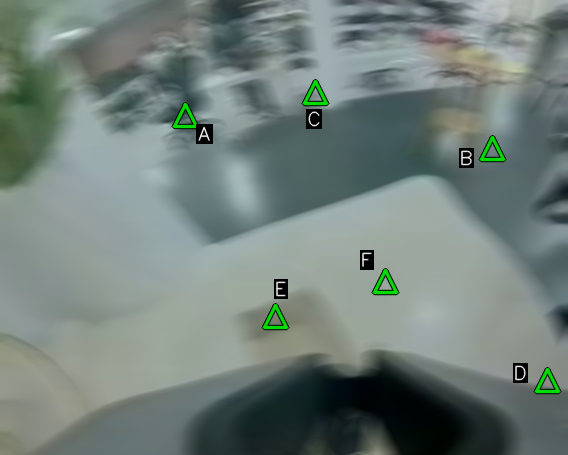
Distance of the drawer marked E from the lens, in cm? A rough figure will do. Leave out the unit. 19
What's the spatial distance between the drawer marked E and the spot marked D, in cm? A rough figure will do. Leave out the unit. 28
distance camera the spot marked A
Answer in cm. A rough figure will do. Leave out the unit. 298
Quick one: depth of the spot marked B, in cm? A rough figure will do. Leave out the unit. 146
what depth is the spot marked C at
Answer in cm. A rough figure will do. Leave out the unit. 235
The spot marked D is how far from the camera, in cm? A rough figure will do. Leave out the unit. 10
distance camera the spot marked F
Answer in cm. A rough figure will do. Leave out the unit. 23
